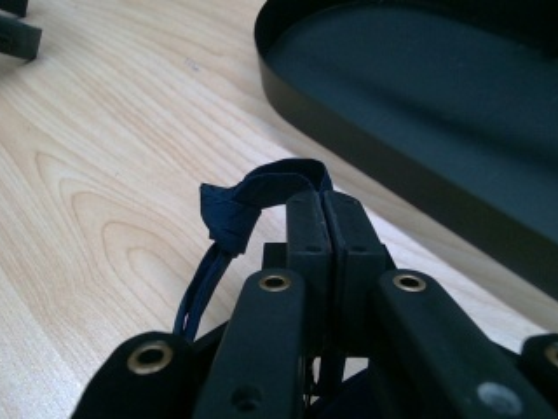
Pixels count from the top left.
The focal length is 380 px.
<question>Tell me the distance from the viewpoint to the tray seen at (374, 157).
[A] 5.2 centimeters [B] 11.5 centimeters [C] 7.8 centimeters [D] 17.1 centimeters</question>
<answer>D</answer>
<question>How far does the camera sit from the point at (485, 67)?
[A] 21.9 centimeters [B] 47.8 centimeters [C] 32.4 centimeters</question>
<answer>A</answer>
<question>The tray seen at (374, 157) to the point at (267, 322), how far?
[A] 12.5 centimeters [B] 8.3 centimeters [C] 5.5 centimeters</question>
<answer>A</answer>
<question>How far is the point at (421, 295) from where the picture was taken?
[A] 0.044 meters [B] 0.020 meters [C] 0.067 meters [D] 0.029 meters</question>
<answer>C</answer>
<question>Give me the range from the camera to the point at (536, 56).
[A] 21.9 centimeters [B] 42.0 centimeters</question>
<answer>A</answer>
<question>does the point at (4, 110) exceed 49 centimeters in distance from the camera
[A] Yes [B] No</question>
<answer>B</answer>
